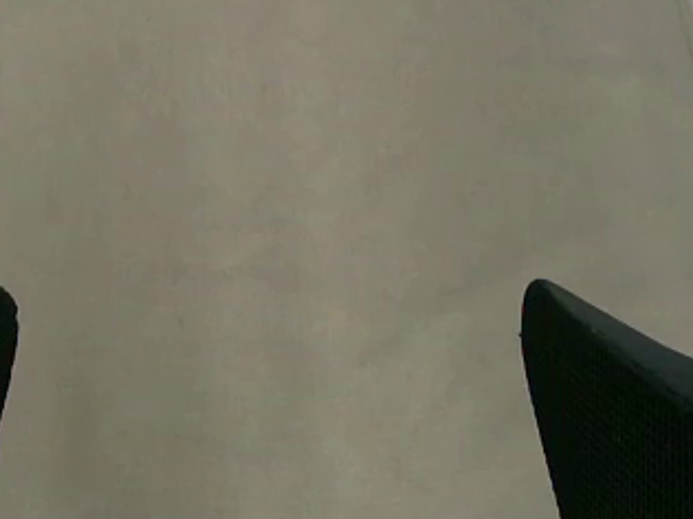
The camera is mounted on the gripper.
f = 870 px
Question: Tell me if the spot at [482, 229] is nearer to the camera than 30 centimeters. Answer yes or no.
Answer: no

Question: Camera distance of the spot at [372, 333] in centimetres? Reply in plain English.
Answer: Around 47.6 centimeters.

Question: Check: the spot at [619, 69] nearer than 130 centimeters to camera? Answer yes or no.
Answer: yes

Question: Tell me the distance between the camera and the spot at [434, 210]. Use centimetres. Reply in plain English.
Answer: That's 51.1 centimeters.

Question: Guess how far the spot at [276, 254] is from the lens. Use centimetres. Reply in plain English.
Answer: It's 46.4 centimeters away.

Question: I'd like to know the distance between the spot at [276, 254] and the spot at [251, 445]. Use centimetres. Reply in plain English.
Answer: Roughly 9.9 centimeters.

